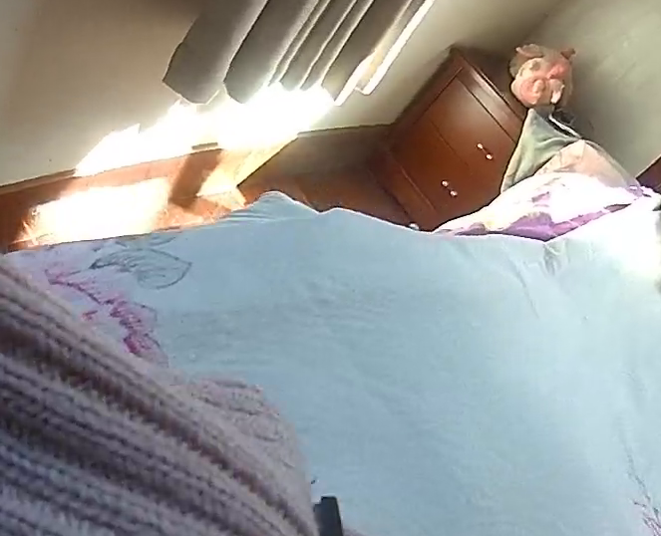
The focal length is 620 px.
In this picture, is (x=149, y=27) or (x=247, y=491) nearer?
(x=247, y=491)

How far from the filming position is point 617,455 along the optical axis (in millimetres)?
503

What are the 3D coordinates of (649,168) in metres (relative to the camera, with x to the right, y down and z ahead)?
(0.857, -0.295, 1.488)

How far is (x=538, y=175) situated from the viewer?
4.091 feet

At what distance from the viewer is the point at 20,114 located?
820 mm

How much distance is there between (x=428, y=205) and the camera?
66.71 inches

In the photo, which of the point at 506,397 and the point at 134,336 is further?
the point at 506,397

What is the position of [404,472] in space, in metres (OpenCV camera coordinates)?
(0.029, 0.077, 0.224)

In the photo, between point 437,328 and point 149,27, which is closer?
point 437,328

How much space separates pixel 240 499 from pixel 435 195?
5.387 ft

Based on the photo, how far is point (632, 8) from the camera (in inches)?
60.03

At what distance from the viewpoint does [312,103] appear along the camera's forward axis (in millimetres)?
992

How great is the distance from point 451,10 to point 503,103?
0.906 feet

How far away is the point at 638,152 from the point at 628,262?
2.857ft

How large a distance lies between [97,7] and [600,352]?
0.76 metres

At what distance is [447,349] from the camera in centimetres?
29.7

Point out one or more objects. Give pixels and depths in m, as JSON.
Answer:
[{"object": "bed", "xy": [479, 353], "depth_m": 0.317}, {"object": "ribbed cuff", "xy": [90, 482], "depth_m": 0.069}]

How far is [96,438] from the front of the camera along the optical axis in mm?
71
